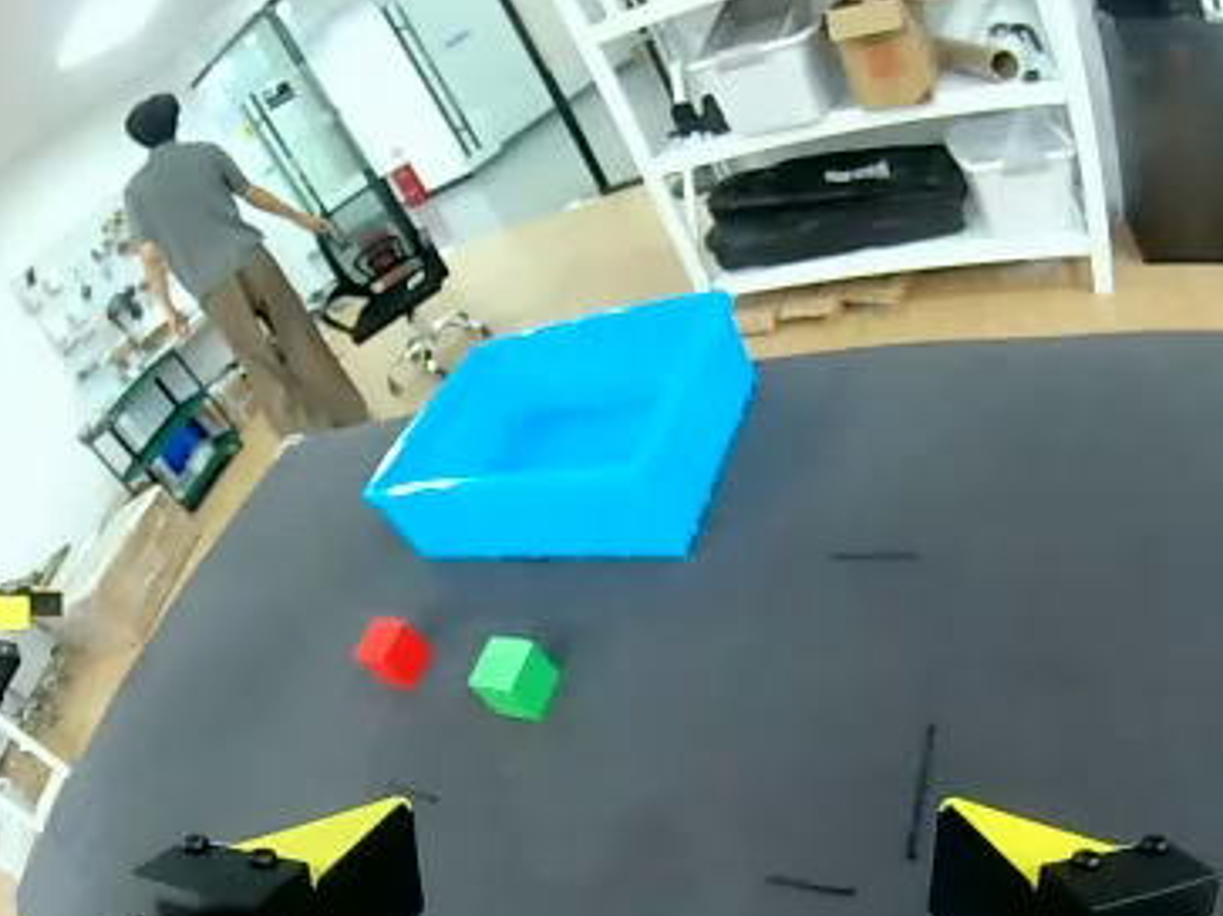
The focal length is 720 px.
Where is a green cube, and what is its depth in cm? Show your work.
Location: (517, 675)
Edges: (479, 659), (555, 696)
Apparent size = √((555 - 479)² + (696 - 659)²) = 85 px
Actual size ≈ 4.4 cm
Distance = focal length × actual size / apparent size = 720 × 4.4 / 85 = 37.3 cm
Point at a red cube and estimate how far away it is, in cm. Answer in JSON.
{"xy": [395, 655], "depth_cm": 40.4}
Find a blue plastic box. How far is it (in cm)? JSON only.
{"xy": [577, 439], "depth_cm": 51.4}
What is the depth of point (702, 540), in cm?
39.8
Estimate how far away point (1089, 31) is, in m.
1.25
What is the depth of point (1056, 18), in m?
1.04
